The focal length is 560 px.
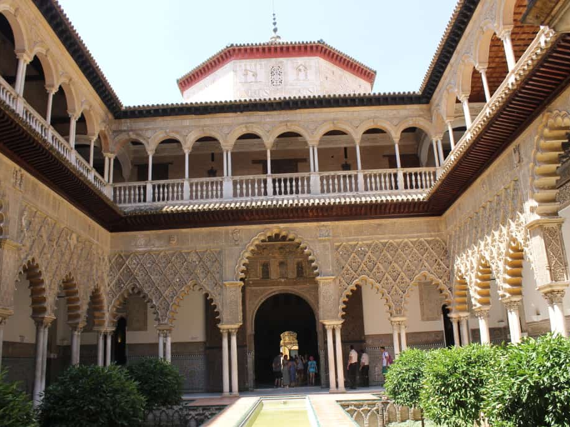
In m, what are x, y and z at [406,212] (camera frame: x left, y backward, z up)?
(-2.68, -12.43, 0.03)

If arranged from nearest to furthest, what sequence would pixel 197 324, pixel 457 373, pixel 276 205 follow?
1. pixel 457 373
2. pixel 276 205
3. pixel 197 324

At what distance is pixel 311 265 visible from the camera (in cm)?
1294

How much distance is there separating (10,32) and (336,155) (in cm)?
814

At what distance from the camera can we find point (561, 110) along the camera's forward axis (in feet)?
22.0

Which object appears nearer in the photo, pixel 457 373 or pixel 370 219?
pixel 457 373

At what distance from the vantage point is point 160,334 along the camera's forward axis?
40.3ft

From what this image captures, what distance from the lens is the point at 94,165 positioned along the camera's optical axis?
47.7 feet

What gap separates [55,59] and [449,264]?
8.81 meters

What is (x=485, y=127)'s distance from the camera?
8.06m

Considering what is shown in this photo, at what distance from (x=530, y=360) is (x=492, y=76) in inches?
307

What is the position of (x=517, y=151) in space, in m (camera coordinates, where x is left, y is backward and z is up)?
(-3.38, -8.18, 0.90)

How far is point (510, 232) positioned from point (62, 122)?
9819mm

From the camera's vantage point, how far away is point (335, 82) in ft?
57.0

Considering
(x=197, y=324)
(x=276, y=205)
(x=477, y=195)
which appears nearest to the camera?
(x=477, y=195)

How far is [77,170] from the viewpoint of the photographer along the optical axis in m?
9.58

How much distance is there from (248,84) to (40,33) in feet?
26.9

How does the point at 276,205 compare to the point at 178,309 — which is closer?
the point at 276,205

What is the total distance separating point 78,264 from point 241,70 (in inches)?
337

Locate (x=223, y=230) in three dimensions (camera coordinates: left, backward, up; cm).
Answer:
(136, -1256, -38)

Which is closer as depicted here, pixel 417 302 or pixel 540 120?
pixel 540 120

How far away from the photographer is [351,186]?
13.2m

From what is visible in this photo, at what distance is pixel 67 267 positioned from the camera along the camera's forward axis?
10326 millimetres
